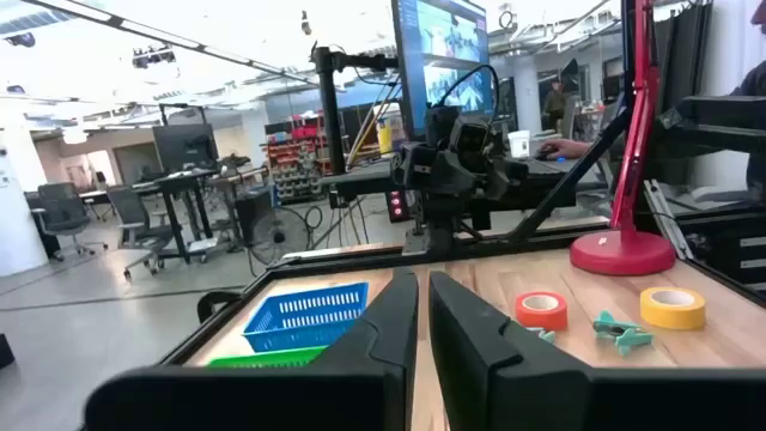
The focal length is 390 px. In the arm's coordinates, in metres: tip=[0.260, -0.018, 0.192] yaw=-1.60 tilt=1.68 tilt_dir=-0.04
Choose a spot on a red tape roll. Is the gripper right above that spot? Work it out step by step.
Red tape roll: pixel (541, 305)
Going straight down, the gripper lands: below the image
Error right in the image ~ 0.157 m
Error up in the image ~ 0.361 m
Image right, in the arm's axes = (cos(yaw), sin(yaw)) = (cos(-1.60), sin(-1.60)) = (-0.029, -1.000)
Image up, in the arm's axes = (-sin(yaw), cos(yaw)) = (1.000, -0.029)
Move = error right * image right + error up * image up = 0.157 * (-0.029, -1.000) + 0.361 * (1.000, -0.029) = (0.356, -0.167) m
Target = tip + move = (0.260, -0.018) + (0.356, -0.167) = (0.616, -0.185) m
Length of the move = sqrt(0.356**2 + (-0.167)**2) = 0.393 m
Lined up (within 0.02 m)? 0.393 >= 0.02, so no
